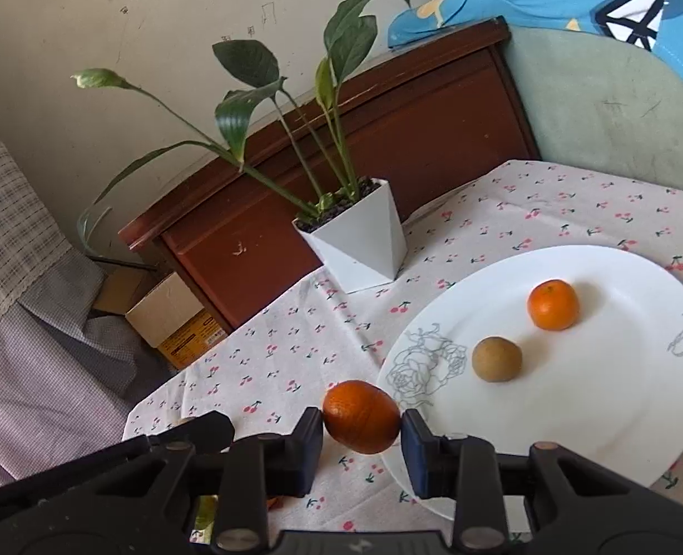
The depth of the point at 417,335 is 28.5 centimeters.
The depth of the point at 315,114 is 39.6 centimeters.
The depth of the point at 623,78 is 29.1 centimeters.
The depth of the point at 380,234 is 37.8 centimeters.
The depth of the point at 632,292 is 21.0 centimeters.
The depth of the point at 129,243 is 40.1 centimeters.
